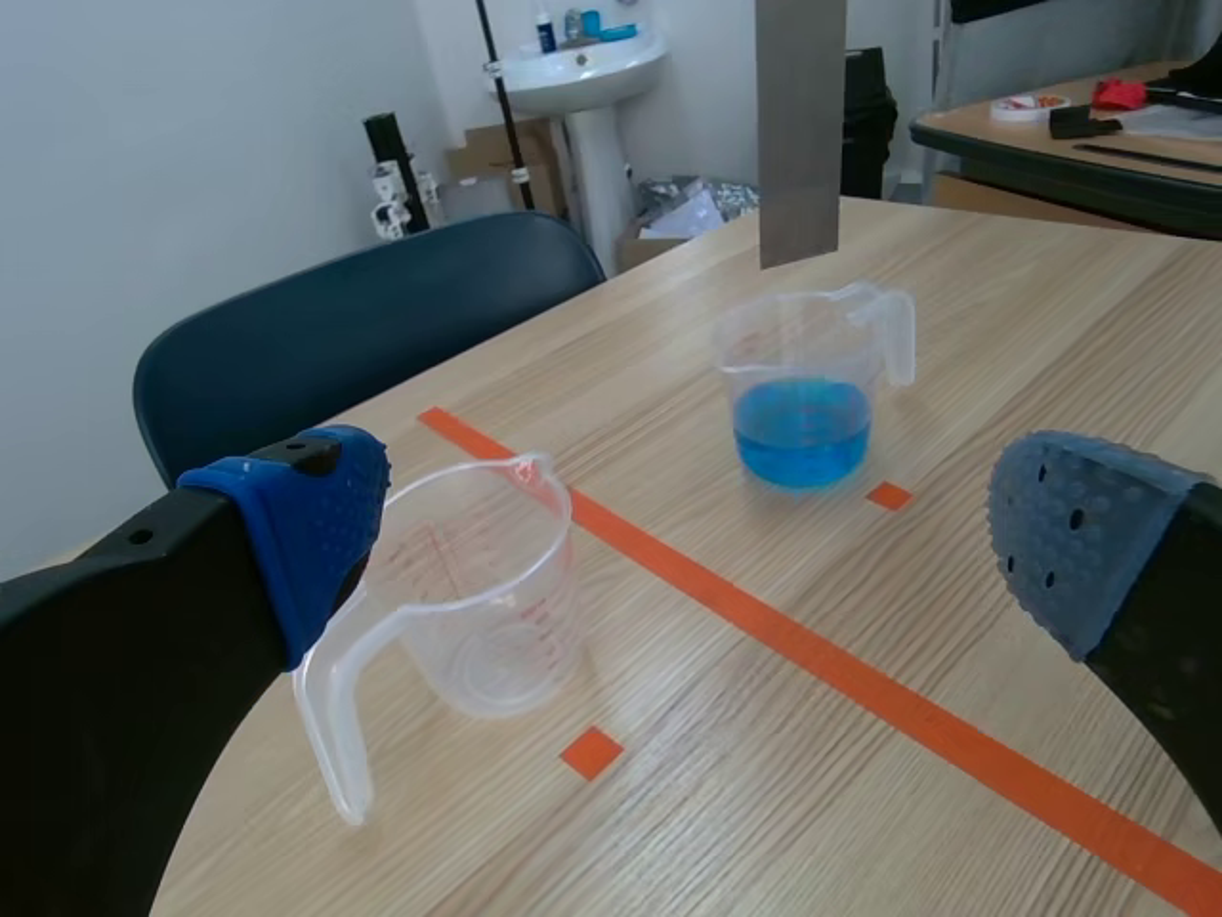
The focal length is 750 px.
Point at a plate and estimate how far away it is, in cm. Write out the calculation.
Position in the image: (800, 127)
Edge pixels: (758, 134), (841, 134)
Size in pixels = 841 - 758 = 83 px
Physical size ≈ 3.5 cm
Distance from the camera = focal length · physical size / size in pixels = 750 · 3.5 / 83 = 31.6 cm
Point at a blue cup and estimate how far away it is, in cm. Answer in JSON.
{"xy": [808, 384], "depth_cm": 37.9}
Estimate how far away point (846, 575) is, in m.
0.371
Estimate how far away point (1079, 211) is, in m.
0.777
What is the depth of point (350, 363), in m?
0.686
